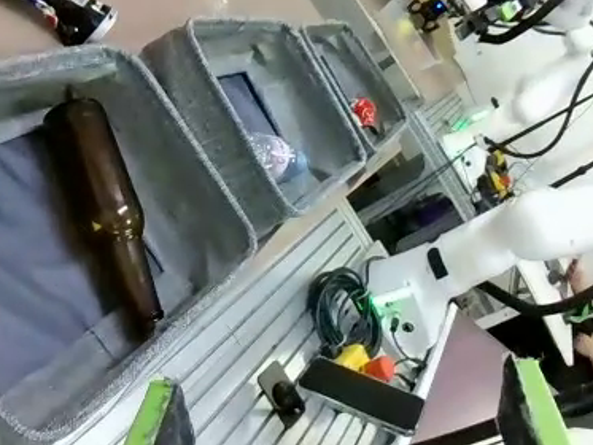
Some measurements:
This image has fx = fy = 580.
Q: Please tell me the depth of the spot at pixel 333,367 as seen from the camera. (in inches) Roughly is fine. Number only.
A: 29
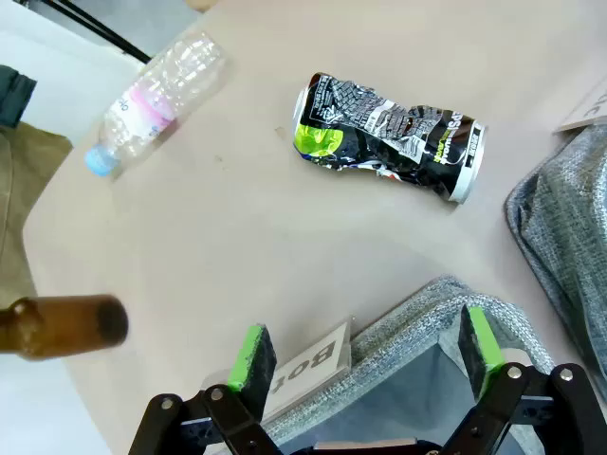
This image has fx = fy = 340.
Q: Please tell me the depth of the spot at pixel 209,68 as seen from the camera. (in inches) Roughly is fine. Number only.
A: 11
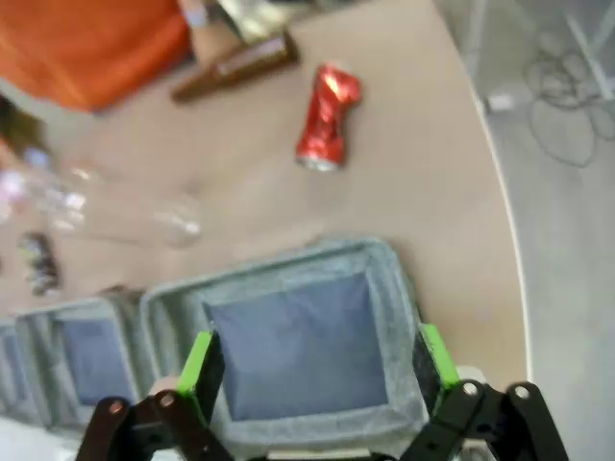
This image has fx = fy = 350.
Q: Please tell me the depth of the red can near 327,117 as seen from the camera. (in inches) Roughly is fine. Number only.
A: 15
